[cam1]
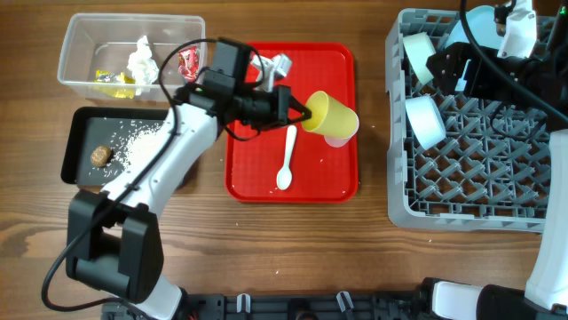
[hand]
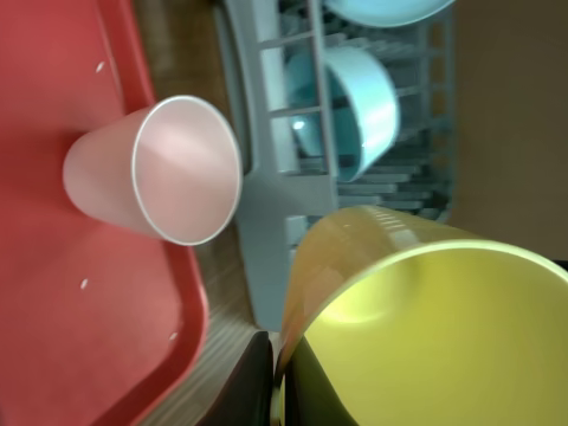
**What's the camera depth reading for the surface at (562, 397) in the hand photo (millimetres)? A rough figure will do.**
95

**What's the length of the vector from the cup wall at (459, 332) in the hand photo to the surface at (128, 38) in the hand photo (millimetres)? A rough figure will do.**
251

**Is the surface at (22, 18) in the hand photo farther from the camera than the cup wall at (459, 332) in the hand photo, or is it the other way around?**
surface at (22, 18) in the hand photo

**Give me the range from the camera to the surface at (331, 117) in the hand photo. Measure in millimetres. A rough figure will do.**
294

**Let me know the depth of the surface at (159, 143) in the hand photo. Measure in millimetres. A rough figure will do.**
240

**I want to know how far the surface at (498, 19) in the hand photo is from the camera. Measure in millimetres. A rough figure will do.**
649

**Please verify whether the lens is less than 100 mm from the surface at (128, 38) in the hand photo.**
Nope

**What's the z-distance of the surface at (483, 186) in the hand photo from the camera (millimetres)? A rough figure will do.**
753

